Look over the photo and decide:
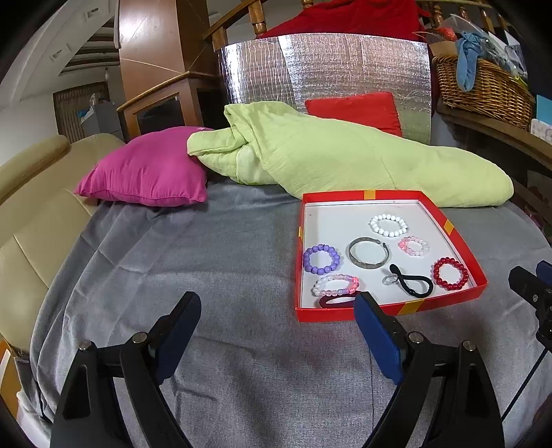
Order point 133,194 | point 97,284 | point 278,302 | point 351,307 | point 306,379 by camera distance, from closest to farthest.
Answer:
point 306,379, point 351,307, point 278,302, point 97,284, point 133,194

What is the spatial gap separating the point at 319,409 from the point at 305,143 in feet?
1.37

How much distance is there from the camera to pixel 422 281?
22.7cm

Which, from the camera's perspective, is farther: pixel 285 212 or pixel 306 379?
pixel 285 212

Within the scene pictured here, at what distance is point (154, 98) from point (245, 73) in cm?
42.6

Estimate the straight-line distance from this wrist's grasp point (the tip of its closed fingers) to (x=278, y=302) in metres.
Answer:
0.13

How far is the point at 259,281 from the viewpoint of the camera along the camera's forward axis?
286 mm

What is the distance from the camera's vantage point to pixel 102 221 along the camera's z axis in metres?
0.44

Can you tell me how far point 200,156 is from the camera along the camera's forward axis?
0.45 m

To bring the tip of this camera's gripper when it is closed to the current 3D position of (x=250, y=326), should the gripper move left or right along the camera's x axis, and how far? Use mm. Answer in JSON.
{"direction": "left", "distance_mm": 28}

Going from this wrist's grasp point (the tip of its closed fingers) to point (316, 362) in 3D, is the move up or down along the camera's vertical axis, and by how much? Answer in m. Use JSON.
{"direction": "down", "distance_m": 0.091}

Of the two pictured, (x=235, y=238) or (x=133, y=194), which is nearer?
(x=235, y=238)

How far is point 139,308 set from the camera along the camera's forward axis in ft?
0.88

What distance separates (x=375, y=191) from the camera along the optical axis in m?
0.39

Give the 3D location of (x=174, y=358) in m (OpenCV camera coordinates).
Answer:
(-0.043, 0.051, 0.071)

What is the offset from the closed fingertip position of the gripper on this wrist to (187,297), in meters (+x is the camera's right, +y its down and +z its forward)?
(-0.046, -0.003, -0.031)

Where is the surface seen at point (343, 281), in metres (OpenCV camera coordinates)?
(0.086, 0.058, 0.257)

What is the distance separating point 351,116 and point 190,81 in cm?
68.1

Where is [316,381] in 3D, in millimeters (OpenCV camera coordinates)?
(39, 138, 165)

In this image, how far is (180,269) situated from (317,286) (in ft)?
0.74

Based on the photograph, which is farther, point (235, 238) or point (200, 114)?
point (200, 114)

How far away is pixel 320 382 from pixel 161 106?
3.434ft

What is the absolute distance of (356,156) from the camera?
1.223ft

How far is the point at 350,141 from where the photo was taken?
0.37 m

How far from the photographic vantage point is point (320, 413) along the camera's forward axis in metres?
0.14

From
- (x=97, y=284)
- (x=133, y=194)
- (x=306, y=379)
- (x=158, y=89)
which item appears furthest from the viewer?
(x=158, y=89)

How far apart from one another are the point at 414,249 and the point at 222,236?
0.34 m
